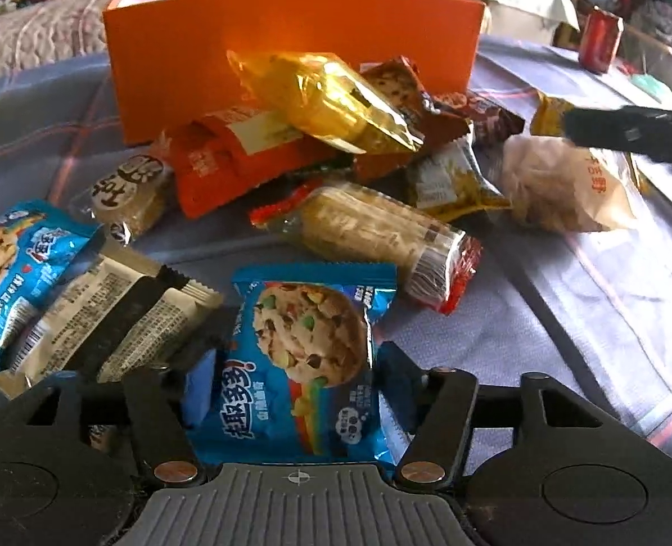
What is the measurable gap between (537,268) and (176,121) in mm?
245

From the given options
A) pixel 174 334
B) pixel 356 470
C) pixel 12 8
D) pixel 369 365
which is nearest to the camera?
pixel 356 470

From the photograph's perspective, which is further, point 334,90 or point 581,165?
point 581,165

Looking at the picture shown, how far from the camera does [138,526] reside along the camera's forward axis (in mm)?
45

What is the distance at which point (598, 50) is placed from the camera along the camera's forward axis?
51.9 cm

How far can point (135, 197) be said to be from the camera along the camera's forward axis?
0.190m

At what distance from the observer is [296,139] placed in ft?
0.711

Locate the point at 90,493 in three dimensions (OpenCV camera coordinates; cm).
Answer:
(-3.6, 3.4, 4.9)

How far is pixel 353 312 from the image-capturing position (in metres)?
0.134

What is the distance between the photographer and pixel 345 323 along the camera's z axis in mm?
132

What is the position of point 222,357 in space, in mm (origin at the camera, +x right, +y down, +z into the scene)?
(-35, 26, 125)

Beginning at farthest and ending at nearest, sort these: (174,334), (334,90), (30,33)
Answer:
(30,33) → (334,90) → (174,334)

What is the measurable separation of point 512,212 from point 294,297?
162 millimetres

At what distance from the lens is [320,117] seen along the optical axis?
190 mm

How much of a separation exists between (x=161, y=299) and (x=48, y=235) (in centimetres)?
7.4

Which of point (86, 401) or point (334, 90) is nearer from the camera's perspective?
point (86, 401)

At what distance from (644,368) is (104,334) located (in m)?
0.251

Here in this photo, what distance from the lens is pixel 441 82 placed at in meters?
0.307

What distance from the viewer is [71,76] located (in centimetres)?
35.5

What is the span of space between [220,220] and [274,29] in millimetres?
132

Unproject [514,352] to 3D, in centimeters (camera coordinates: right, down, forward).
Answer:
(8.0, 3.6, 17.4)

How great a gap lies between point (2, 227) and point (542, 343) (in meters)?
0.271

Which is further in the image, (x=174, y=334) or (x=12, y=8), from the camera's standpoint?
(x=12, y=8)
